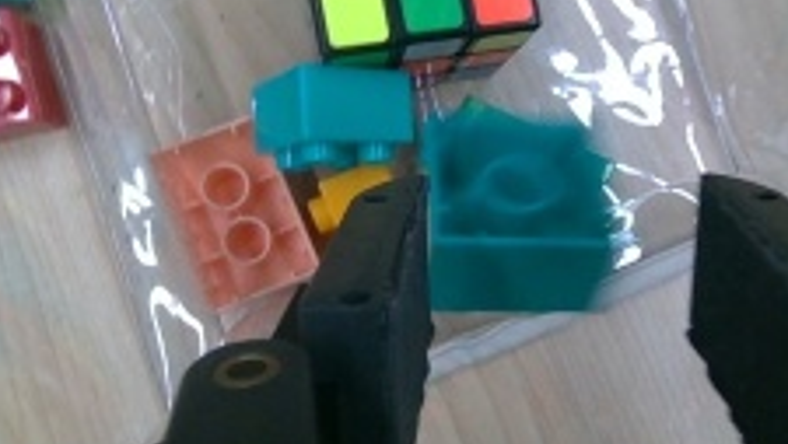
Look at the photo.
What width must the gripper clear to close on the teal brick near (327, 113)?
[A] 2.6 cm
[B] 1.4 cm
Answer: A
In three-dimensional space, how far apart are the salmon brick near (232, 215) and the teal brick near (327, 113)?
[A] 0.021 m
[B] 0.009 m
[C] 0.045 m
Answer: C
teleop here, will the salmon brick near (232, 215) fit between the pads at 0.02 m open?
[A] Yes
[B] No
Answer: B
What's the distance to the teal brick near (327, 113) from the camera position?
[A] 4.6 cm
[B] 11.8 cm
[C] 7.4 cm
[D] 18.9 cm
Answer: D
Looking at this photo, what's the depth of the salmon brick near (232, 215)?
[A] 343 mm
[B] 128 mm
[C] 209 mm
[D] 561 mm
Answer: C
